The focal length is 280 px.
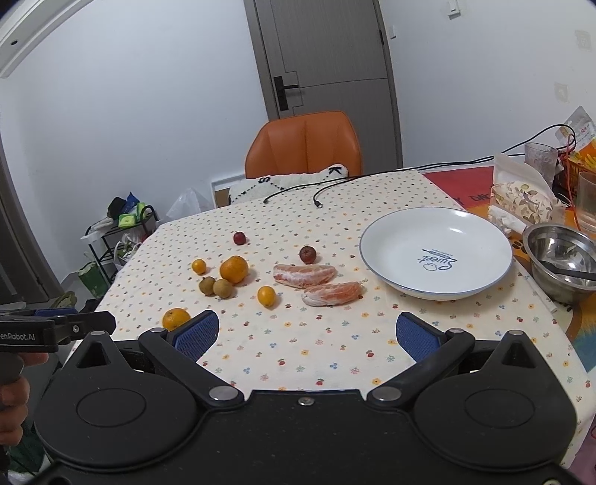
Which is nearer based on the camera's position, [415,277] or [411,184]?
[415,277]

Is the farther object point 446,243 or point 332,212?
point 332,212

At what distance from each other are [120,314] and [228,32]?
71.45 inches

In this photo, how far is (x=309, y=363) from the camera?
0.262 meters

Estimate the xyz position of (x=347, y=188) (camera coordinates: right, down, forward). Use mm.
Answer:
(98, -138, 655)

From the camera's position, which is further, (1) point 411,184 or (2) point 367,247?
(1) point 411,184

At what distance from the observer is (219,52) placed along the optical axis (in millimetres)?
1432

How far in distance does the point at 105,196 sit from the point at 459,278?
2.378 metres

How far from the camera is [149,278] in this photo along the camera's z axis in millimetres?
464

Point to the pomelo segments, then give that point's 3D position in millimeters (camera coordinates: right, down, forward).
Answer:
[332, 293], at (29, 54, 320)

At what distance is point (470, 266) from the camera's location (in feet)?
1.064

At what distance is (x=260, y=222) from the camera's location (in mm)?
580

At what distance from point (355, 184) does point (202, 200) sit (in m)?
1.370

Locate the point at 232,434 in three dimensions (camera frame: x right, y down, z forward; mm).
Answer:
(-14, 36, 44)

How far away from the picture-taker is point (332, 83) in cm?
161.2

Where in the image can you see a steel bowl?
(558, 254)

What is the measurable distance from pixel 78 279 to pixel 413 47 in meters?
3.366

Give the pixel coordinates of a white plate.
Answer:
(480, 280)

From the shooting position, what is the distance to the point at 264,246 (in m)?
0.484

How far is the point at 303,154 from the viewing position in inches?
42.68
